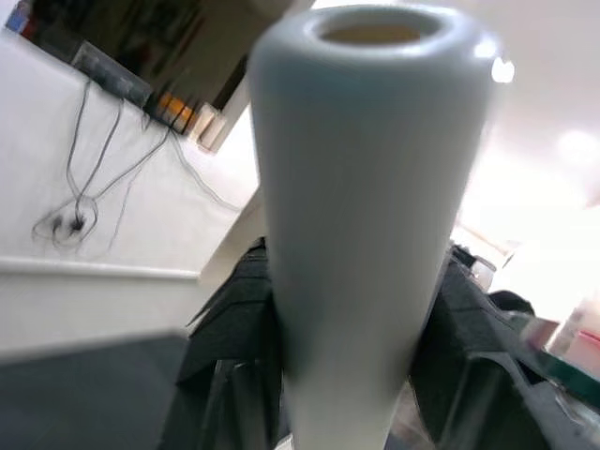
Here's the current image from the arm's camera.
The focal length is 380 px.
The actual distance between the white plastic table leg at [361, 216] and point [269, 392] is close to 36 mm.
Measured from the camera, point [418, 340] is 72 mm away.
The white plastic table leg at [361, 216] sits 59 mm from the camera.
